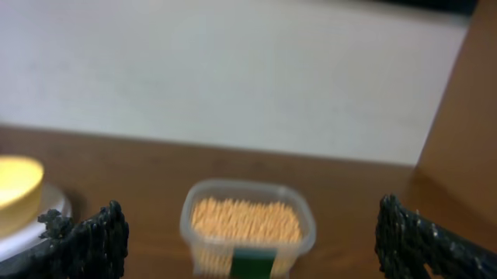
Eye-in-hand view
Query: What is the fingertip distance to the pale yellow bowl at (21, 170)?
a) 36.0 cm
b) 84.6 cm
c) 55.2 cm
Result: a) 36.0 cm
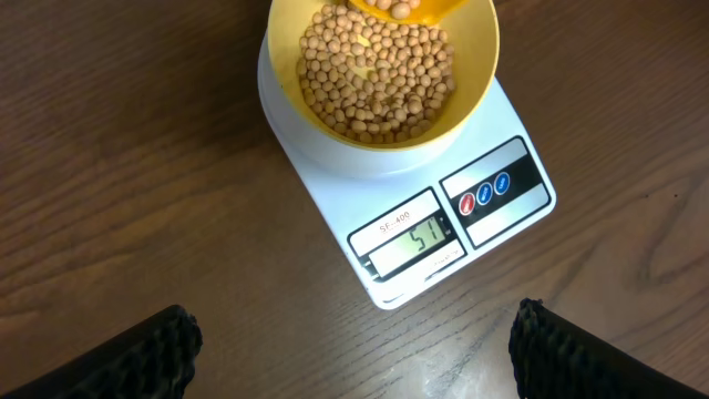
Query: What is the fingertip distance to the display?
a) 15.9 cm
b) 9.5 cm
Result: a) 15.9 cm
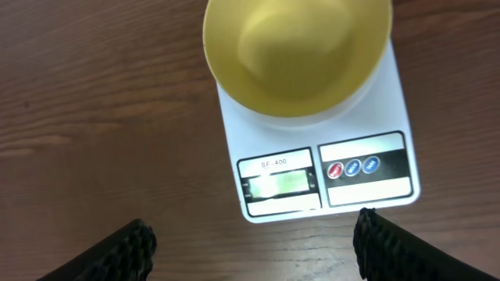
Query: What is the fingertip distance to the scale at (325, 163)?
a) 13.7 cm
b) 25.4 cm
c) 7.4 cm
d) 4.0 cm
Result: a) 13.7 cm
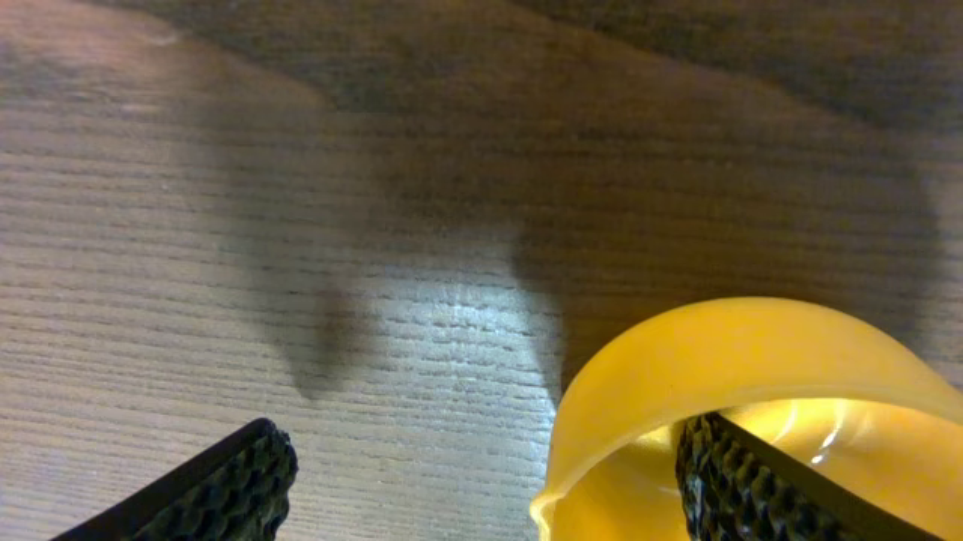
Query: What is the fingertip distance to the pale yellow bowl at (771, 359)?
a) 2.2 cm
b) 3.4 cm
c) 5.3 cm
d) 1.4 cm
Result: c) 5.3 cm
